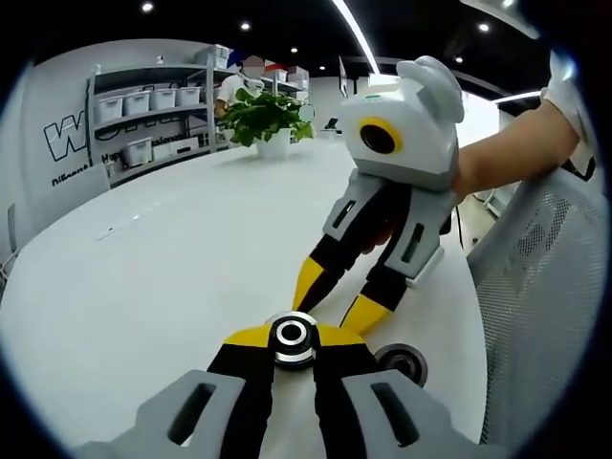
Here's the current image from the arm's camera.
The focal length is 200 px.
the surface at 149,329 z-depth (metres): 0.12
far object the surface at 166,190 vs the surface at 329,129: surface at 329,129
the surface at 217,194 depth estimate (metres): 0.41
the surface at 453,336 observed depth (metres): 0.12
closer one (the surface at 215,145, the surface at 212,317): surface at 212,317
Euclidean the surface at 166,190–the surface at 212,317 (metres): 0.49
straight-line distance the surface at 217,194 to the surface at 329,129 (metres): 1.76
